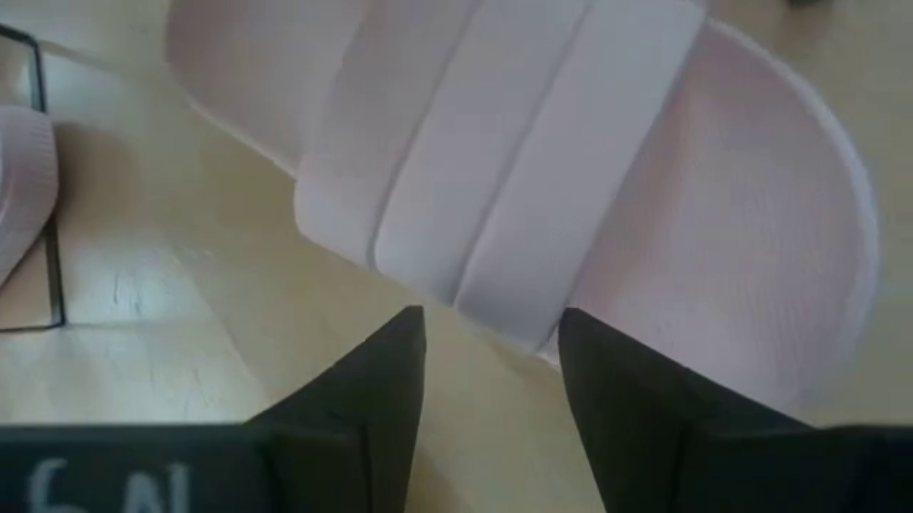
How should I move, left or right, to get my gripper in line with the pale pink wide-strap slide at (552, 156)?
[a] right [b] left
a
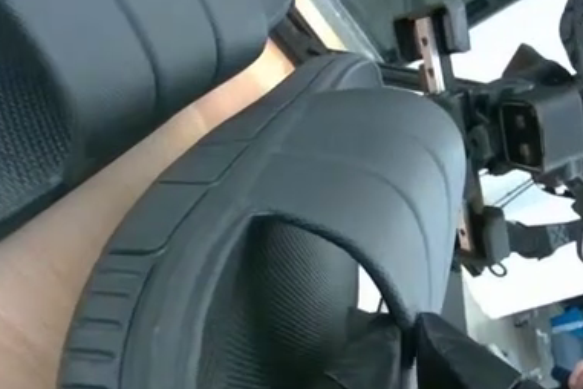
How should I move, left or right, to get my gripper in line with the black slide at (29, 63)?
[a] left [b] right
a
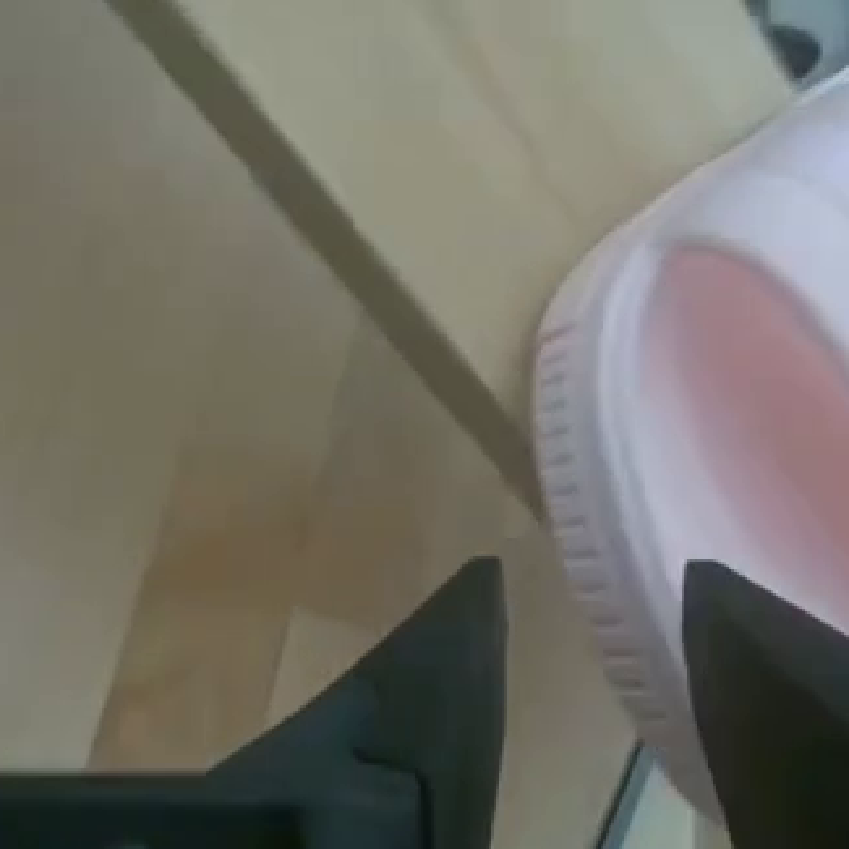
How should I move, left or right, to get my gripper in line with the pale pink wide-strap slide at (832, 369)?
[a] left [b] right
b
